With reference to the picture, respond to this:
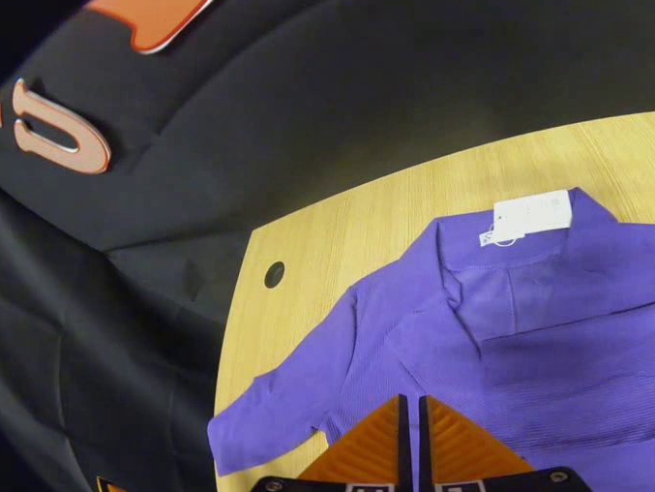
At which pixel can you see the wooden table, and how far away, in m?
(650, 155), 0.200 m

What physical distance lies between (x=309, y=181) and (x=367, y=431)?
1.416 ft

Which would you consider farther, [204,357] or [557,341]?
[204,357]

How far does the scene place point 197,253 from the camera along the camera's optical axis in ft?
2.268

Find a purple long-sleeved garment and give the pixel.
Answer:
(554, 369)

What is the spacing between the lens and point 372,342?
1.047 ft

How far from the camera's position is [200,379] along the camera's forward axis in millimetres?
921

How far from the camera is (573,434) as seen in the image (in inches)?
5.47

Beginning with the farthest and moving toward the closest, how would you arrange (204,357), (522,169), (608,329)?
(204,357), (522,169), (608,329)

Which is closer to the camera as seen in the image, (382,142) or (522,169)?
(522,169)

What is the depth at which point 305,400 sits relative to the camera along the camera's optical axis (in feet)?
1.146

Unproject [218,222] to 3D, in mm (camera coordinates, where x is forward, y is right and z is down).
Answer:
(596, -221, -56)

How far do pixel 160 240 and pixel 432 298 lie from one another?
60.8 centimetres

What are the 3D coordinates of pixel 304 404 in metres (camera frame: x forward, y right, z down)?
(0.347, -0.040, 0.223)

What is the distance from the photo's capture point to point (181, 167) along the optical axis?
0.424 m

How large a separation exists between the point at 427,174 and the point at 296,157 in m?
0.188

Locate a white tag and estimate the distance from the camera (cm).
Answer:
[528, 214], 27.5 cm

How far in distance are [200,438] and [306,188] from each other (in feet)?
3.352

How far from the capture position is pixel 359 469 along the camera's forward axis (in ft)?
0.238

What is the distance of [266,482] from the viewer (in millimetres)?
62
